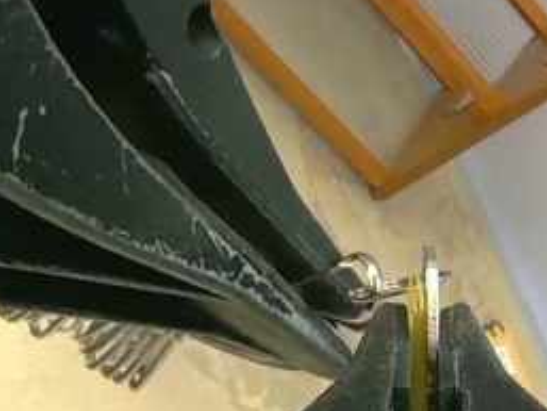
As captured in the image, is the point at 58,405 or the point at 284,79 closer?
the point at 58,405

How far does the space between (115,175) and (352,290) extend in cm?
6.1

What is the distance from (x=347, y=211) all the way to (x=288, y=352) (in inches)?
20.48

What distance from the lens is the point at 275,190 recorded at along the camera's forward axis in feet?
0.528

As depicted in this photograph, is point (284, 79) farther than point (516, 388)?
Yes

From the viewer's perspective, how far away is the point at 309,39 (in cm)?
74.4

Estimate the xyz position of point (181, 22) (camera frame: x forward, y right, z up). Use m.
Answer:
(0.141, -0.014, 0.029)

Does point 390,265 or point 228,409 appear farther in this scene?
point 390,265

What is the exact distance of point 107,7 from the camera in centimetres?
13.0

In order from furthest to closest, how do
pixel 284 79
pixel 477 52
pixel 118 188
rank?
pixel 284 79
pixel 477 52
pixel 118 188

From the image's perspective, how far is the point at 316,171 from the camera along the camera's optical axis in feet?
2.267

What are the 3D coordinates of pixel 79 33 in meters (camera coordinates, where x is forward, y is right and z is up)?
(0.138, -0.029, 0.027)

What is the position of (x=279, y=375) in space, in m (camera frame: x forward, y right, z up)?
(0.599, 0.006, -0.121)

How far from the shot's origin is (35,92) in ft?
0.388

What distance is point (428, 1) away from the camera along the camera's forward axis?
2.021 feet

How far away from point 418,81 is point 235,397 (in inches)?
14.74

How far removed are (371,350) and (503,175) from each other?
713 millimetres

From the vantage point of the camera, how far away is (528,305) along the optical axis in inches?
30.62

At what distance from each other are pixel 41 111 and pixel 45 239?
0.045m

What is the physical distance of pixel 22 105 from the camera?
0.117 metres

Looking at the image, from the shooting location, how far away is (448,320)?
0.128m

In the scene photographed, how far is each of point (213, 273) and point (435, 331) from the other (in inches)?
1.76

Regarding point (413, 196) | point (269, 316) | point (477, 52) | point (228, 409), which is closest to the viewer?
point (269, 316)
